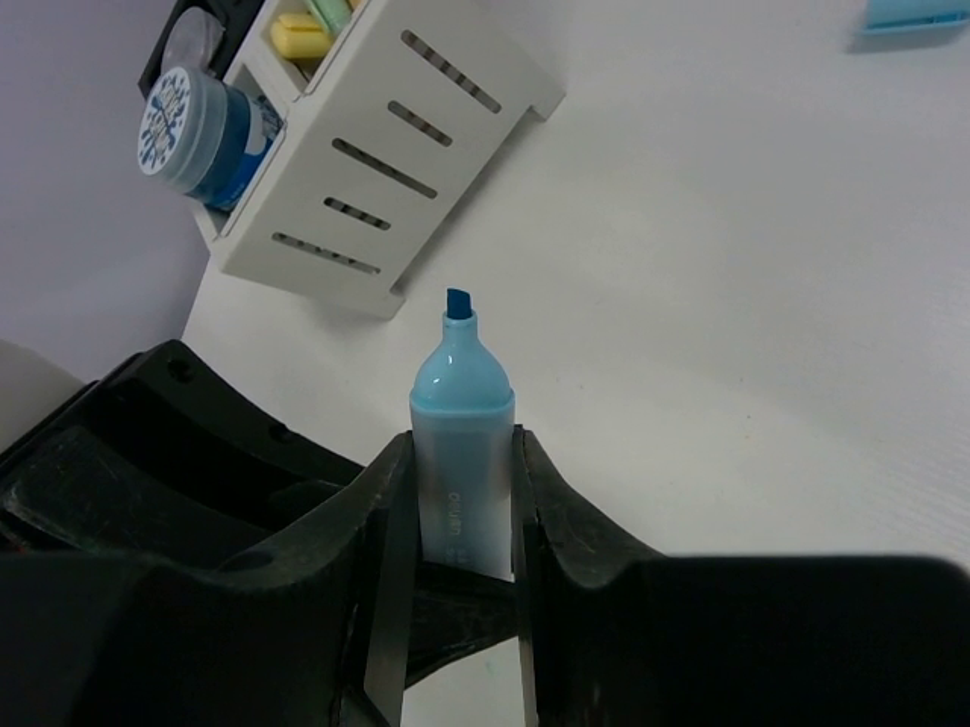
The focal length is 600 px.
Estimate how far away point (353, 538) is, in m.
0.08
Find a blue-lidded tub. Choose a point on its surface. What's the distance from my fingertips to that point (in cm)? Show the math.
Where the fingertips would meet: at (466, 445), depth: about 14.9 cm
Blue-lidded tub: at (206, 135), depth: about 29.7 cm
Ahead = object depth - fingertip depth = 29.7 - 14.9 = 14.8 cm
Right of the fingertips: about -13.5 cm
Down from the fingertips: about -13.6 cm
Straight-line distance = sqrt(ahead^2 + right^2 + down^2) = sqrt(14.8^2 + (-13.5)^2 + (-13.6)^2) = 24.2 cm
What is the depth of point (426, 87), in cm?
30.7
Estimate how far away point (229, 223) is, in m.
0.32
